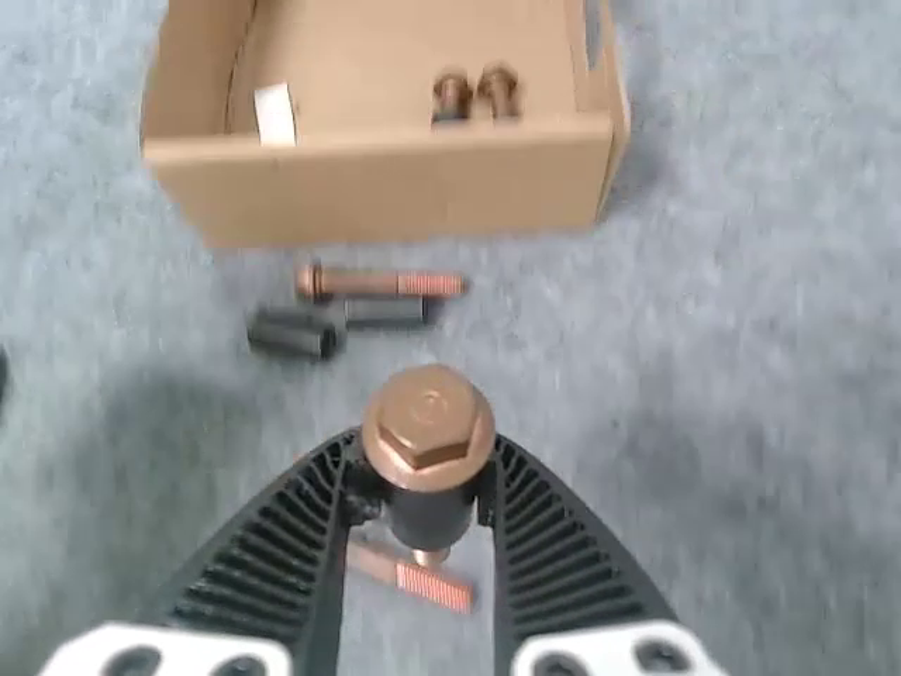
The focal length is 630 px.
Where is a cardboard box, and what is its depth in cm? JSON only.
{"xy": [370, 175], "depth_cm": 25.9}
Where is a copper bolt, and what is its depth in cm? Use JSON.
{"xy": [317, 280], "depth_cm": 28.2}
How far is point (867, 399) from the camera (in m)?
0.261
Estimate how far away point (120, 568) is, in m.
0.253
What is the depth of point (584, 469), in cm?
25.7
